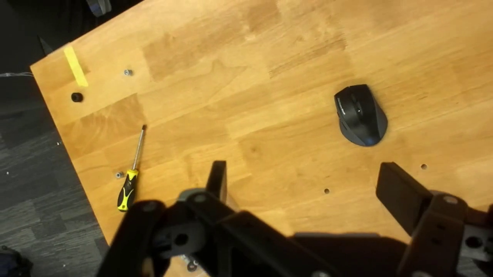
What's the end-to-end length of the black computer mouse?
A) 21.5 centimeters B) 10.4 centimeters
B)
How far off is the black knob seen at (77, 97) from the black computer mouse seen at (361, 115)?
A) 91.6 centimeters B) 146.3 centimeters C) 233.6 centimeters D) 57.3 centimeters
D)
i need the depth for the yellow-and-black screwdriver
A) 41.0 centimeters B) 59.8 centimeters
B)
